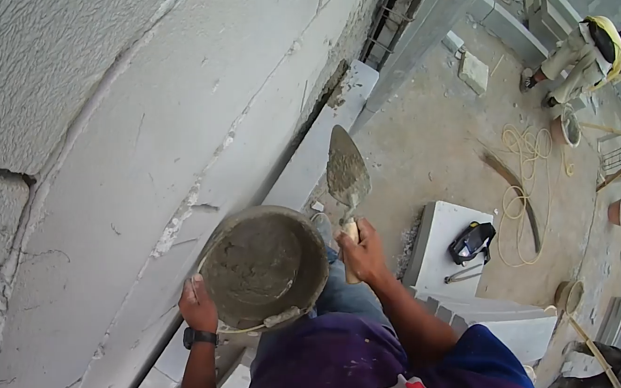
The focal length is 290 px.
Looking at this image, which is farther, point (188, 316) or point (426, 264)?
point (426, 264)

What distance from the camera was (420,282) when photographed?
1.23 m

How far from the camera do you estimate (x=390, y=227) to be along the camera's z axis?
1437mm

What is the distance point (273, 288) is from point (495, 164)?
1.58 metres

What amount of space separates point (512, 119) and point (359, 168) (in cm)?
171.6

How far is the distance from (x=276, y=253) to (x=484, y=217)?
1.13 m

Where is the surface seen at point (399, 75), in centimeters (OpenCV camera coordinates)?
(20.1, -25.2, 57.3)

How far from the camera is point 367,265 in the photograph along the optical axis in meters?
0.49

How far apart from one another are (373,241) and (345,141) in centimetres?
20.3

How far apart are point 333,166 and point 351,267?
0.20 meters

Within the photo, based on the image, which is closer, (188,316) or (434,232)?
(188,316)

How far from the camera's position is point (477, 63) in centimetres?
148.8

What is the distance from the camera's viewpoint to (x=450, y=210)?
1.26 m

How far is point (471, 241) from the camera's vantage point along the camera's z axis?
1.23 meters

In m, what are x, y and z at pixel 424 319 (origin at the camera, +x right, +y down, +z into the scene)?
(0.195, 0.210, 0.423)

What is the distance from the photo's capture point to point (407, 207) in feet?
4.77

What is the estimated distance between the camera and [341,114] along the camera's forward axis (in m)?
0.82

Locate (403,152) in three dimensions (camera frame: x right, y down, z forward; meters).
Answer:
(0.504, -0.213, 1.481)

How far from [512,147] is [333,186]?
5.390 ft

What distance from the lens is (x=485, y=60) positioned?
1588 mm
